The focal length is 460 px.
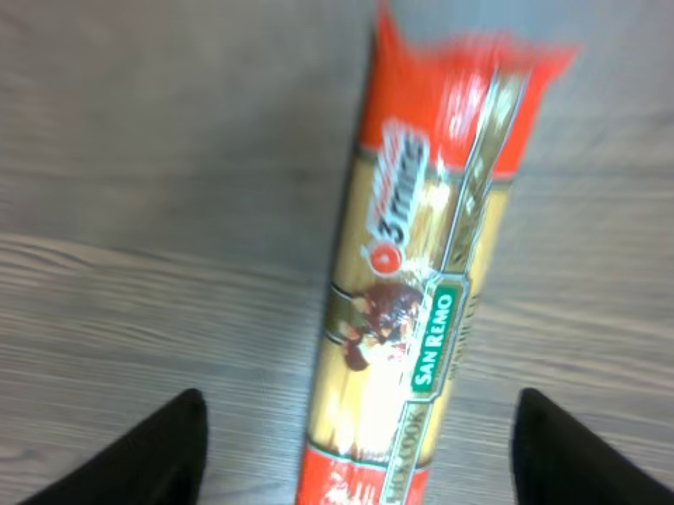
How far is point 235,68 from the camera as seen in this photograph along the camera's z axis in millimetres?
246

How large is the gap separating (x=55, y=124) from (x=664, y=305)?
1.230ft

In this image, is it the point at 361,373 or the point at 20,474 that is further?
the point at 20,474

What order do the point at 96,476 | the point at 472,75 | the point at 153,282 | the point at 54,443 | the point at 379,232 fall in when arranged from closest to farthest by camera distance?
the point at 96,476 < the point at 472,75 < the point at 379,232 < the point at 153,282 < the point at 54,443

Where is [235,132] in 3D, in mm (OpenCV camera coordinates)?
(-56, -67, 256)

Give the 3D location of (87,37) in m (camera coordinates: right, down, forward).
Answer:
(-0.133, -0.115, 0.246)

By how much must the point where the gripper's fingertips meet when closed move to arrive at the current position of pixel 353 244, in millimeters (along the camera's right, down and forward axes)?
(7, -38, 153)

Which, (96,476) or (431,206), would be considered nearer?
(96,476)

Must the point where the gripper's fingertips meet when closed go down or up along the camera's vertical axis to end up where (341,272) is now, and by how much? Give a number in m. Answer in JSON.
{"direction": "up", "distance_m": 0.023}

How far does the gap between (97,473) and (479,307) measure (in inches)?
9.71

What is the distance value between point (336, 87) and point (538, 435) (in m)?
0.213

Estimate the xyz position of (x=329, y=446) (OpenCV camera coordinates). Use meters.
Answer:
(-0.004, 0.120, 0.280)

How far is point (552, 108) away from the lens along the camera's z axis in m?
0.242

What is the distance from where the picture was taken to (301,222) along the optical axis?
0.269 metres

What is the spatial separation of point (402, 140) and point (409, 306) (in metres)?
0.086

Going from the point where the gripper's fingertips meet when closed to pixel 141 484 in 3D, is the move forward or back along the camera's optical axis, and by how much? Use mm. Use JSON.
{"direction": "back", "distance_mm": 27}

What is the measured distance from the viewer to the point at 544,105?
24.2cm

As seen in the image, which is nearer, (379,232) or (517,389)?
(379,232)

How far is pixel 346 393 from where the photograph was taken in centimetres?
26.5

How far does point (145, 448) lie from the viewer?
0.231 ft

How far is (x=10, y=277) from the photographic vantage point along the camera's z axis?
29.1cm

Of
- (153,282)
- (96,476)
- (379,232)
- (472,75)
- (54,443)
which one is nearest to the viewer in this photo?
(96,476)

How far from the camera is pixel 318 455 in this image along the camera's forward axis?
0.936ft

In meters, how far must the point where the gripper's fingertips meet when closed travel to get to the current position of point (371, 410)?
0.181

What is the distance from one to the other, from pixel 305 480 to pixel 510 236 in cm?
20.4

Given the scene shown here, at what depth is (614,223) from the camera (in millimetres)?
258

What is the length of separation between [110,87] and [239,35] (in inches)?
3.06
